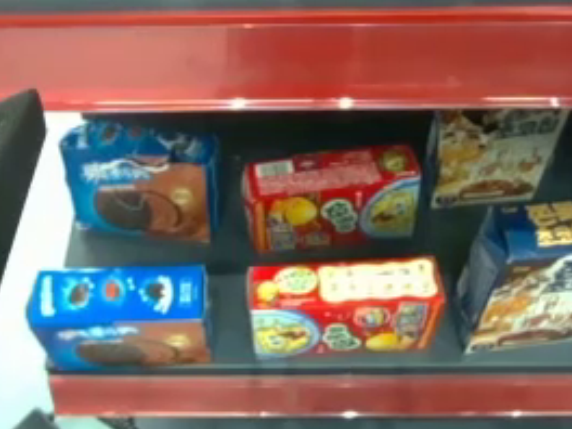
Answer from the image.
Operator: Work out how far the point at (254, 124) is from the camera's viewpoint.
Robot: Approximately 65.4 cm.
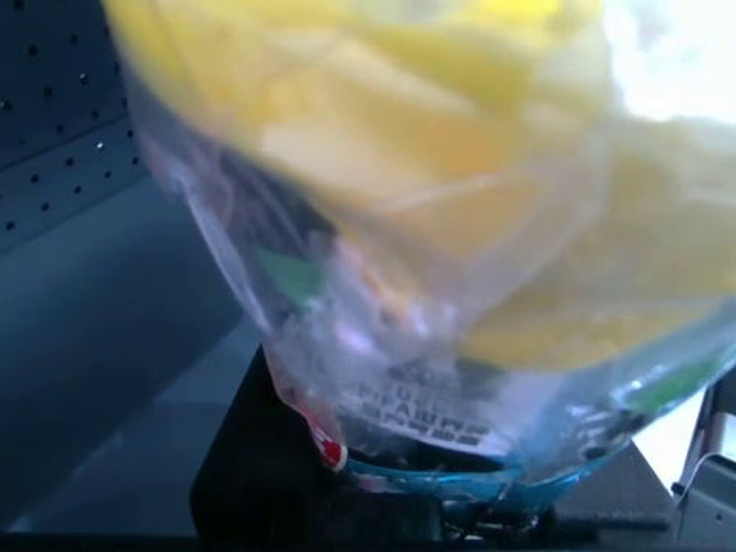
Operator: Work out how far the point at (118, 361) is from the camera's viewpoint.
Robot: Approximately 28.9 cm.
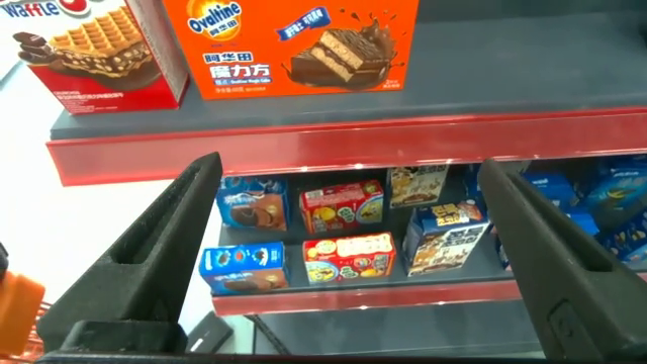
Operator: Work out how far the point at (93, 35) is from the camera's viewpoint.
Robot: Approximately 22.7 cm.
